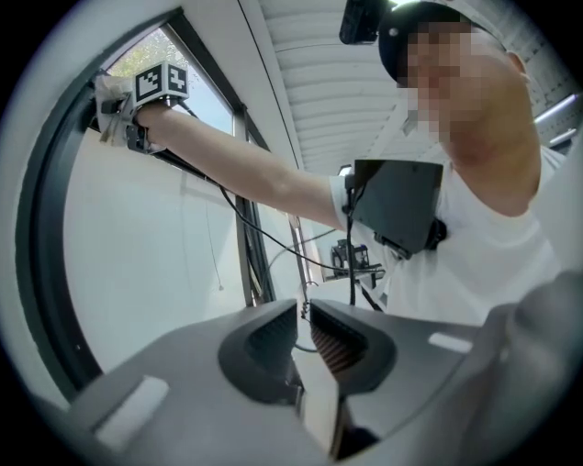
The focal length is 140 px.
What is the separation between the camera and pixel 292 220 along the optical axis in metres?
2.583

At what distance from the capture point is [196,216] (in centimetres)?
51.3

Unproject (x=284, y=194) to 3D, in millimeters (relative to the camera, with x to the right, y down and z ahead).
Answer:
(-13, -69, 240)

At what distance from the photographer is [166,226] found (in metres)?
0.372

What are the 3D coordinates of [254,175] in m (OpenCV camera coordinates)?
(-0.062, -0.096, 0.218)

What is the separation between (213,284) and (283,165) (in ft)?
1.910

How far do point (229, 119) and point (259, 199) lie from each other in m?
1.209

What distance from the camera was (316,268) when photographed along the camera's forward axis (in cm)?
307.3

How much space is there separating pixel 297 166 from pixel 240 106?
154.0 centimetres

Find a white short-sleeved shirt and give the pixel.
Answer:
(474, 266)

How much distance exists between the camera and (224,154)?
0.191m

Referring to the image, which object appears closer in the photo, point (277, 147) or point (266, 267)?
point (266, 267)

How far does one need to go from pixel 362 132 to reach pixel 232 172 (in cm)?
246.0

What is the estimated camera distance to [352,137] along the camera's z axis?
1.853m

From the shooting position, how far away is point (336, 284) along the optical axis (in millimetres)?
1817

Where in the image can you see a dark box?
(399, 205)

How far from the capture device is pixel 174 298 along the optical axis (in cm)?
35.9

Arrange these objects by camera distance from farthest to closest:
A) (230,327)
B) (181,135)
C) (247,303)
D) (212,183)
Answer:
(247,303)
(212,183)
(181,135)
(230,327)

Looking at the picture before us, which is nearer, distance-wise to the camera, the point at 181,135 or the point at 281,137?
the point at 181,135
